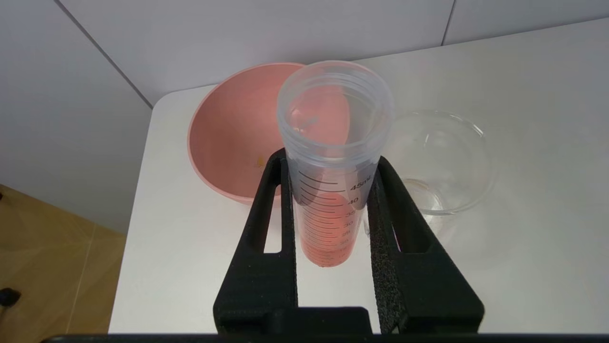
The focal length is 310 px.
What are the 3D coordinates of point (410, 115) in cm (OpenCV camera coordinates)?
(12.2, -6.1, 34.3)

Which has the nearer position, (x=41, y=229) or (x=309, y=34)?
(x=309, y=34)

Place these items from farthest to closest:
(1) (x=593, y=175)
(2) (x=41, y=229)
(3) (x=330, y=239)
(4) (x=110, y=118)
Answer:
(2) (x=41, y=229), (4) (x=110, y=118), (1) (x=593, y=175), (3) (x=330, y=239)

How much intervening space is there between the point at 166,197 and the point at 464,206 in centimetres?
31.0

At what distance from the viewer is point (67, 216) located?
129.4 cm

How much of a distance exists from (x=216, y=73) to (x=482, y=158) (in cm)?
32.5

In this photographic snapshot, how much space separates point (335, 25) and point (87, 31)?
0.883ft

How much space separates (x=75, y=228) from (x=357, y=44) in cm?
139.3

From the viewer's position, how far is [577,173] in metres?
0.286

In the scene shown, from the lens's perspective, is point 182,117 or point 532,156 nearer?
point 532,156

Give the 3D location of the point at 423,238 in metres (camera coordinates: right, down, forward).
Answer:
(0.033, 0.019, 0.083)

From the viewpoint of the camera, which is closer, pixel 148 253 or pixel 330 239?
pixel 330 239

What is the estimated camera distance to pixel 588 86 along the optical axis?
325 mm

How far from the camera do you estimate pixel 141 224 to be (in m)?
0.335

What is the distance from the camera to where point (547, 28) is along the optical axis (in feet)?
1.207

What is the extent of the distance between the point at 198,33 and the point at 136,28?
0.210 feet

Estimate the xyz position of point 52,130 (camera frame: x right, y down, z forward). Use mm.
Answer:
(-378, -59, 461)

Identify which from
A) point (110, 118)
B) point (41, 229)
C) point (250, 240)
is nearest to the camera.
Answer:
point (250, 240)

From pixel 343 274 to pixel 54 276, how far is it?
1.368 m

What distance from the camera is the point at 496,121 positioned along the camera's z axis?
324 millimetres

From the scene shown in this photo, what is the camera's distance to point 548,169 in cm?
29.2

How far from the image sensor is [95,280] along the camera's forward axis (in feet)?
3.710

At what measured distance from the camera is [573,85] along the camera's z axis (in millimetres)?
328
